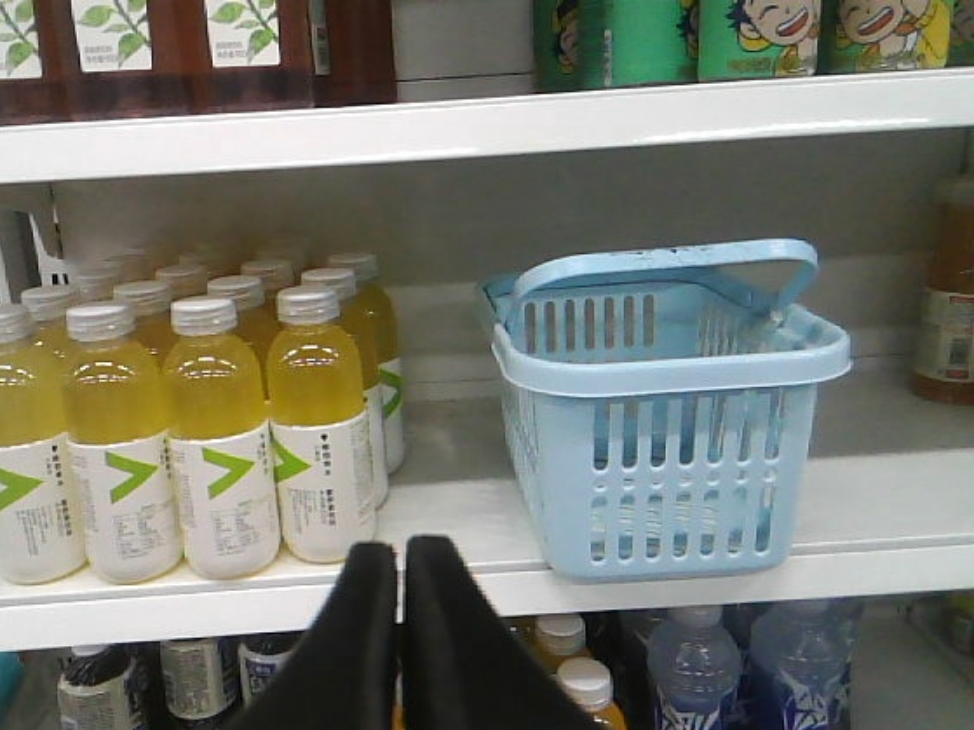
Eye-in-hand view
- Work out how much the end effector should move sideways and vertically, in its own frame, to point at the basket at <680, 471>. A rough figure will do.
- Move the gripper 174 mm right and 162 mm down.
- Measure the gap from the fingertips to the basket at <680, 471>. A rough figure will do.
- It measures 421 mm.
